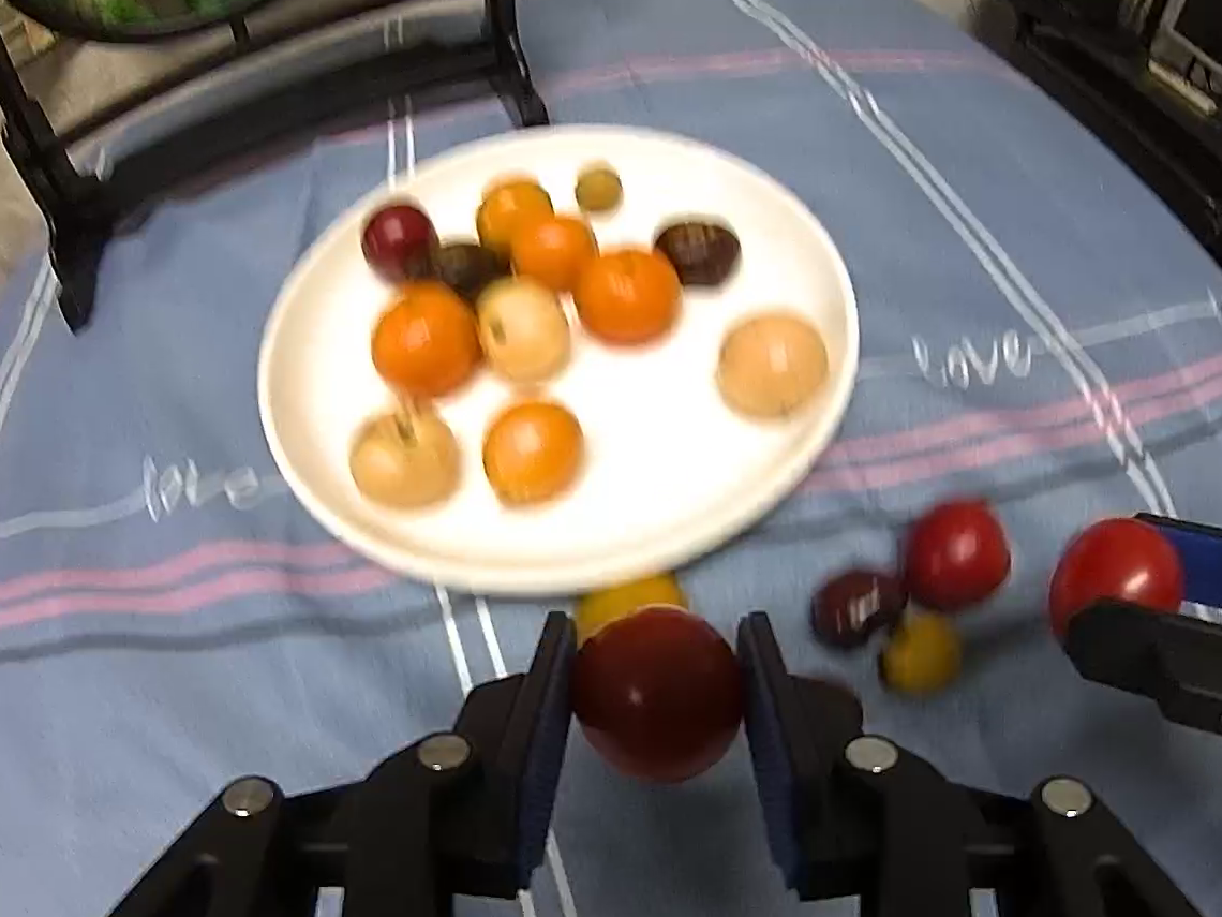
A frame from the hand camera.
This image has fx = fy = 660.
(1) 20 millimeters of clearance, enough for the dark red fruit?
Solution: No.
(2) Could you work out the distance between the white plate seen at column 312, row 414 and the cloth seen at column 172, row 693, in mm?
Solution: Roughly 130 millimeters in a straight line.
